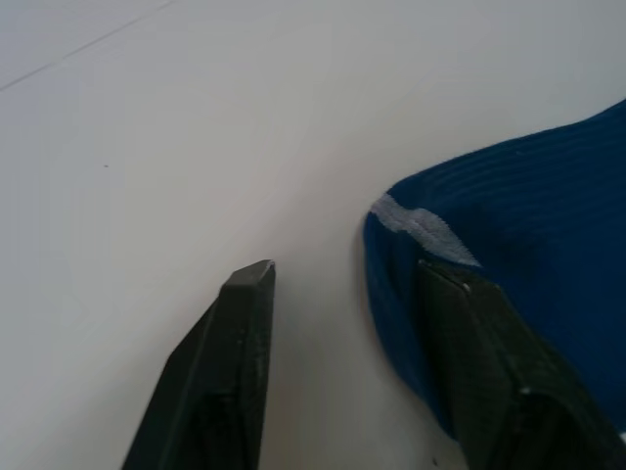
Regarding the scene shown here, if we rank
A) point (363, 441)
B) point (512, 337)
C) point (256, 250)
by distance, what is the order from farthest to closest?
point (256, 250), point (363, 441), point (512, 337)

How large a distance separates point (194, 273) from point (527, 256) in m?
0.084

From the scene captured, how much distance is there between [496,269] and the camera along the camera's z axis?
0.094 meters

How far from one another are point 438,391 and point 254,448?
0.126 ft

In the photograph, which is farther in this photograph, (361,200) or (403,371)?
(361,200)

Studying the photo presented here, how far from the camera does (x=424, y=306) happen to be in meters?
0.085

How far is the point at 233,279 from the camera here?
8.0 cm

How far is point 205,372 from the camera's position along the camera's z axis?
60mm

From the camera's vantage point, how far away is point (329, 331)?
0.096 metres

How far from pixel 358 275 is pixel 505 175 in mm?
48

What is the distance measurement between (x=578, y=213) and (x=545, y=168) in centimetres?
1.5

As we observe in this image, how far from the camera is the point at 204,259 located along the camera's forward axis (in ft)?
0.339

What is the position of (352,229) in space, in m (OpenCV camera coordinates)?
(0.011, -0.001, 0.106)

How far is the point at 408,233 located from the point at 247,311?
0.047 metres

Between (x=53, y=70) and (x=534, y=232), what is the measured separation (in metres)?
0.172

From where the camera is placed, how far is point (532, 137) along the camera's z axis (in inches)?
4.36

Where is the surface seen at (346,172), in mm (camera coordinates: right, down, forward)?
(11, -18, 117)

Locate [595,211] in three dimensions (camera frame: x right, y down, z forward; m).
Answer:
(0.074, -0.006, 0.100)

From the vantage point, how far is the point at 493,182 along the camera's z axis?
0.103 m

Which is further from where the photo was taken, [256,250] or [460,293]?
[256,250]

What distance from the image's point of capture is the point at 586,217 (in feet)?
0.323

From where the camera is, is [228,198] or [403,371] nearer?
[403,371]

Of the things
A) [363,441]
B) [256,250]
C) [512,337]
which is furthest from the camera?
[256,250]
